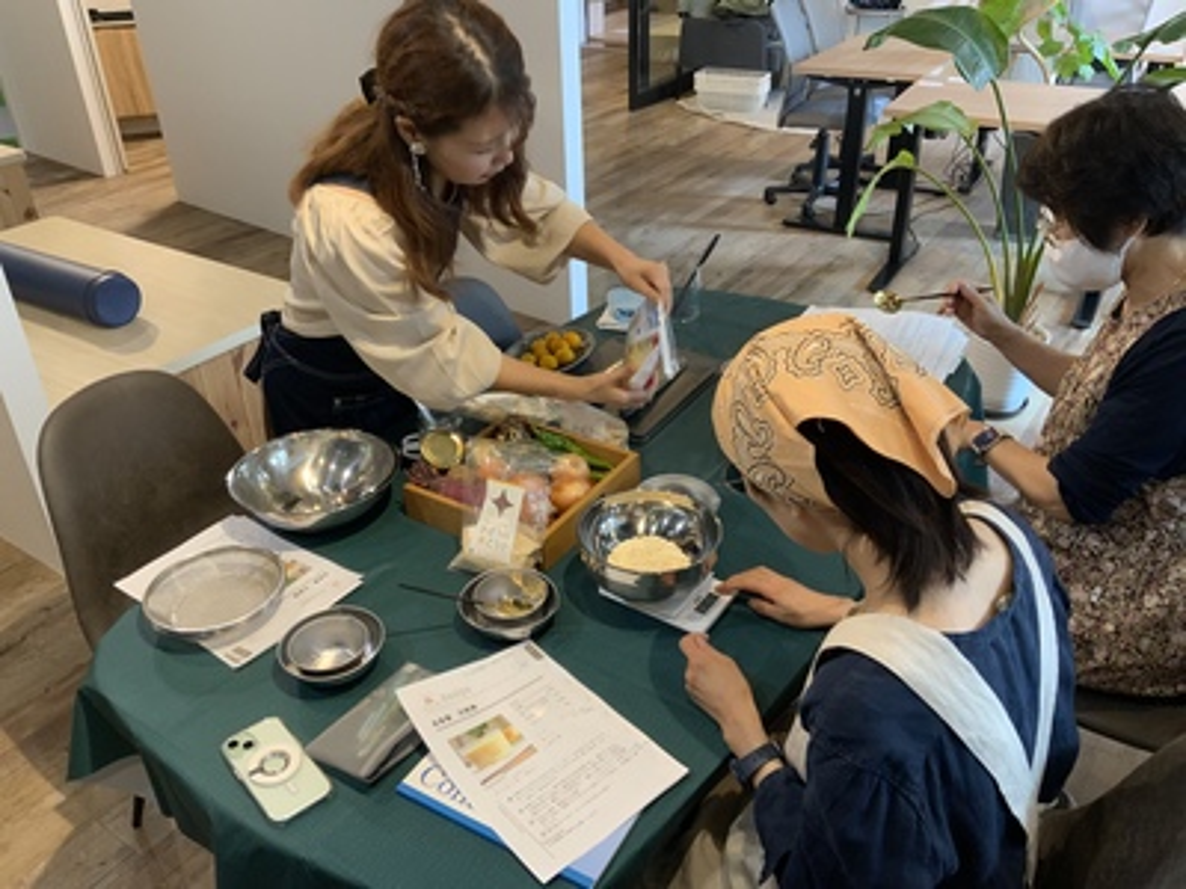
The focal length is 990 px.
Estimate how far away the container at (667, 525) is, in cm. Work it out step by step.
Edges: (577, 541), (721, 541)
Physical size across the line of sight ≈ 19.8 cm
Apparent size = 721 - 577 = 144 px
Depth = focal length · physical size / apparent size = 990 · 19.8 / 144 = 136.1 cm
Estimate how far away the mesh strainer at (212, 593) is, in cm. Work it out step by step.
Edges: (143, 616), (284, 569)
Physical size across the line of sight ≈ 20.5 cm
Apparent size = √((284 - 143)² + (616 - 569)²) = 149 px
Depth = focal length · physical size / apparent size = 990 · 20.5 / 149 = 136.2 cm
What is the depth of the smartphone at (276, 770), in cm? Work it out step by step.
Edges: (242, 729), (306, 811)
Physical size across the line of sight ≈ 11.8 cm
Apparent size = √((306 - 242)² + (811 - 729)²) = 104 px
Depth = focal length · physical size / apparent size = 990 · 11.8 / 104 = 112.3 cm
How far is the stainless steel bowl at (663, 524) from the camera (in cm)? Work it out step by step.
Edges: (577, 542), (721, 542)
Physical size across the line of sight ≈ 19.8 cm
Apparent size = 721 - 577 = 144 px
Depth = focal length · physical size / apparent size = 990 · 19.8 / 144 = 136.1 cm
